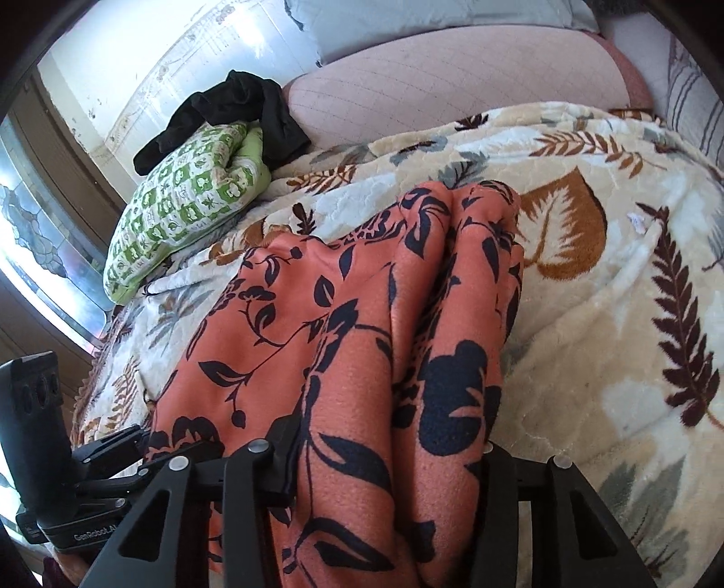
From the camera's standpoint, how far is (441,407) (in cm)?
6.5

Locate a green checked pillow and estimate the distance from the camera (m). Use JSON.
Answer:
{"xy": [181, 208], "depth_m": 0.380}

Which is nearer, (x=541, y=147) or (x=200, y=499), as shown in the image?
(x=200, y=499)

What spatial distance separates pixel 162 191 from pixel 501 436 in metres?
0.597

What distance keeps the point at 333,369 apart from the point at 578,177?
30.9 cm

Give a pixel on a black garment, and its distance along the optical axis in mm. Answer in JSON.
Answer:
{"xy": [235, 109], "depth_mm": 400}

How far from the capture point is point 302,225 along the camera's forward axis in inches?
13.17

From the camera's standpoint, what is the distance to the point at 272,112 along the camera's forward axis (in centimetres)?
39.4

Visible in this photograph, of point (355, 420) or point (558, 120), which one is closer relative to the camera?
point (355, 420)

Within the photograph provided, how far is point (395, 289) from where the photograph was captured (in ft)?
0.276

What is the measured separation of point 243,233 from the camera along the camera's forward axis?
0.365m

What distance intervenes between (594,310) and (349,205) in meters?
0.273

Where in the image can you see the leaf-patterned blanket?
[611, 317]

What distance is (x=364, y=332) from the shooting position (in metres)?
0.080

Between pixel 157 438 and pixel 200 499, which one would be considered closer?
pixel 200 499

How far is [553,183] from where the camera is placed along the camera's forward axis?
0.214m

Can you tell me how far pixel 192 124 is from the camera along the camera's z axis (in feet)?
1.333

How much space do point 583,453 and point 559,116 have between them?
45.5cm

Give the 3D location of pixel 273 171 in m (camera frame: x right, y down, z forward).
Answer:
(-0.177, -0.279, 0.452)

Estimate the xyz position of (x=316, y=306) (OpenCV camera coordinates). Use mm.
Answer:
(-32, -8, 177)
